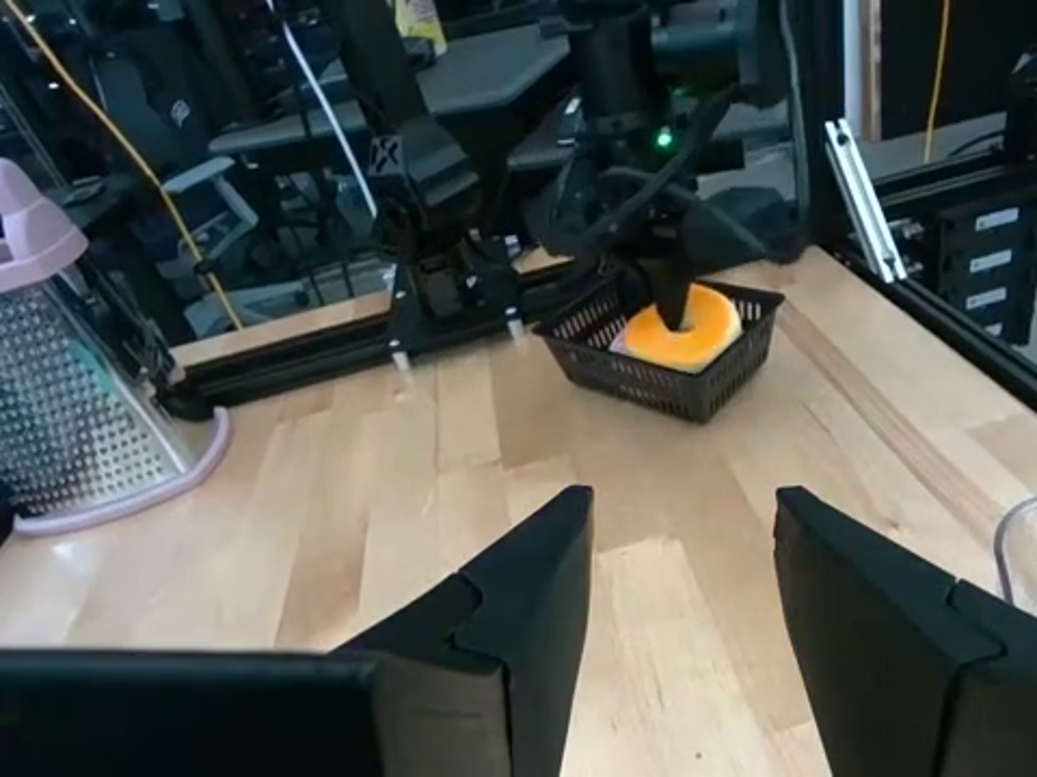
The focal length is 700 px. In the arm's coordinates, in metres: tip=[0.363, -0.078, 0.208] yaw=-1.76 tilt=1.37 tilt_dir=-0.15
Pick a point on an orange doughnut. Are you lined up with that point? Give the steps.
Orange doughnut: pixel (681, 339)
Going straight down, the gripper lands: below the image
Error right in the image ≈ 0.007 m
Error up in the image ≈ 0.343 m
Image right, in the arm's axes = (cos(yaw), sin(yaw)) = (cos(-1.76), sin(-1.76)) = (-0.188, -0.982)
Image up, in the arm's axes = (-sin(yaw), cos(yaw)) = (0.982, -0.188)
Move = error right × image right + error up × image up = 0.007 × (-0.188, -0.982) + 0.343 × (0.982, -0.188) = (0.336, -0.071) m
Target = tip + move = (0.363, -0.078) + (0.336, -0.071) = (0.699, -0.149) m
Distance to move = √(0.336² + (-0.071)²) = 0.343 m
Lined up (within 0.02 m)? 0.343 ≥ 0.02, so no
